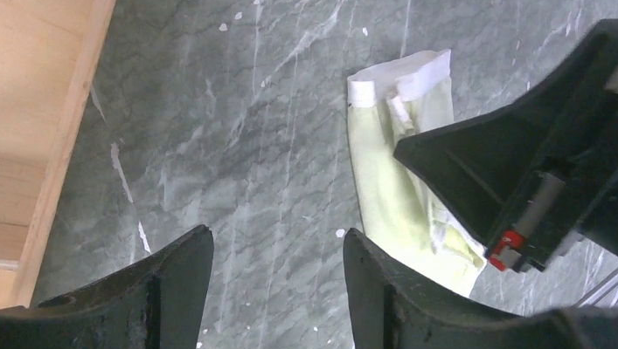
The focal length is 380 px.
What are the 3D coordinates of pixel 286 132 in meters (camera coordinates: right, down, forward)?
(-0.014, -0.025, 0.223)

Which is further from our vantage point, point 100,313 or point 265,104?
point 265,104

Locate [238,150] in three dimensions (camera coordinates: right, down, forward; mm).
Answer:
(-40, -13, 209)

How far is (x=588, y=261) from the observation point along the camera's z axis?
0.466 m

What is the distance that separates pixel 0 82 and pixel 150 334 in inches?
5.23

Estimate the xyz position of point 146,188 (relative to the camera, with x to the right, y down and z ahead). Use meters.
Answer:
(-0.082, 0.007, 0.186)

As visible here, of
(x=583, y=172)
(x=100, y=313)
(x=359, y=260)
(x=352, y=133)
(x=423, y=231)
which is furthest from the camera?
(x=423, y=231)

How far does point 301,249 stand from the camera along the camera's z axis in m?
0.240

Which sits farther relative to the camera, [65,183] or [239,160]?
[239,160]

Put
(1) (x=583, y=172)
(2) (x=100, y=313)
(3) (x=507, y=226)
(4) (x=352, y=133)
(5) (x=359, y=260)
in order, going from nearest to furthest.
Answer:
1. (2) (x=100, y=313)
2. (5) (x=359, y=260)
3. (1) (x=583, y=172)
4. (3) (x=507, y=226)
5. (4) (x=352, y=133)

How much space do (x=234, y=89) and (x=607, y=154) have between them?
16.3 cm

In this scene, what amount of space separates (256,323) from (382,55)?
0.625 ft

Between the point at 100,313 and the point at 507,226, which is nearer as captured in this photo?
the point at 100,313

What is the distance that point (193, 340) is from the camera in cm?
11.8

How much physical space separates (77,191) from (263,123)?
10.0 cm

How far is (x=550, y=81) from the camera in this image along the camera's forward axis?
0.149m

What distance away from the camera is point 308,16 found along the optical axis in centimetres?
22.0

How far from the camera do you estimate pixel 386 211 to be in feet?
0.886

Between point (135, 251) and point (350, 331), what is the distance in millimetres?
165

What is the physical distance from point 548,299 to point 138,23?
1.569ft

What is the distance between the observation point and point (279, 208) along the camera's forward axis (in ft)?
0.747

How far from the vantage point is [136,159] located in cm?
18.2

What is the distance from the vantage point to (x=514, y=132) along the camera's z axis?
171 millimetres
